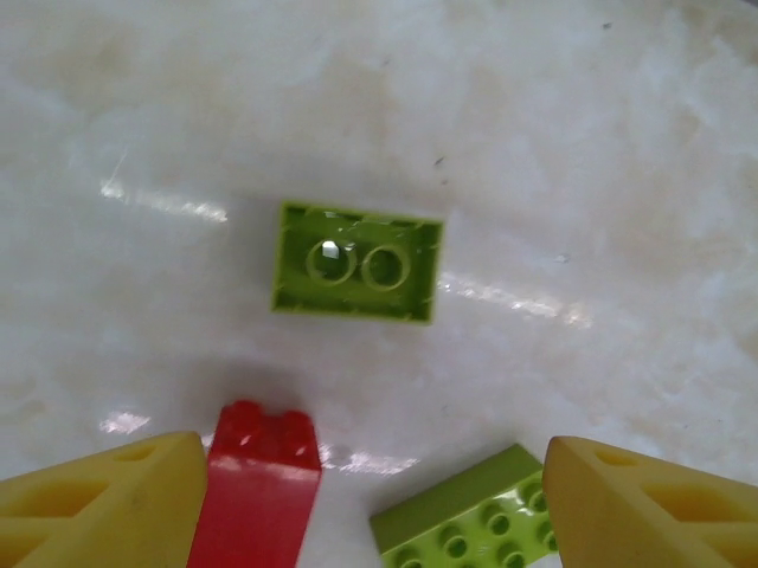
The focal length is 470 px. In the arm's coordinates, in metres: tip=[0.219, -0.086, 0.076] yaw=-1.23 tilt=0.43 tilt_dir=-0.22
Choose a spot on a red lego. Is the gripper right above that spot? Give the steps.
Red lego: pixel (264, 464)
Where the gripper would land: (328, 371)
Gap right in the picture: about -0.022 m
Gap up in the picture: about -0.017 m
Picture right, in the arm's axes = (cos(yaw), sin(yaw)) = (cos(-1.23), sin(-1.23)) = (0.334, -0.942)
Picture up, in the arm's axes = (-sin(yaw), cos(yaw)) = (0.942, 0.334)
Move = gap right * picture right + gap up * picture up = -0.022 * (0.334, -0.942) + (-0.017) * (0.942, 0.334) = (-0.023, 0.015) m
Target = tip + move = (0.219, -0.086) + (-0.023, 0.015) = (0.196, -0.071) m
Length of the move = sqrt((-0.023)^2 + 0.015^2) = 0.027 m
Lined up (within 0.02 m)? 0.027 >= 0.02, so no
